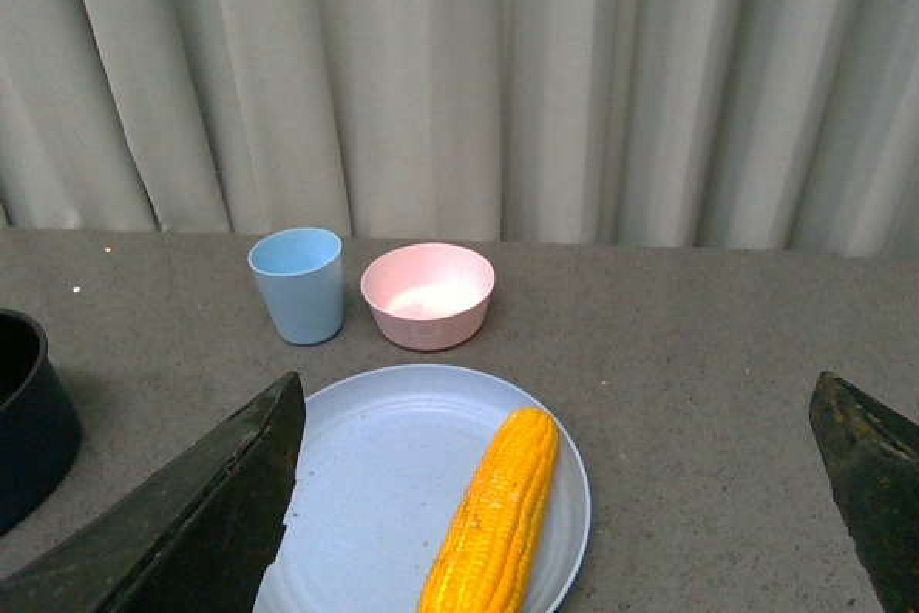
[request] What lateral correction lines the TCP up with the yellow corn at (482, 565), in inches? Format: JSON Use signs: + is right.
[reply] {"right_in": -0.6}
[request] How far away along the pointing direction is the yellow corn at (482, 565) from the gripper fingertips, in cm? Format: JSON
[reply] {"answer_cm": 11.6}
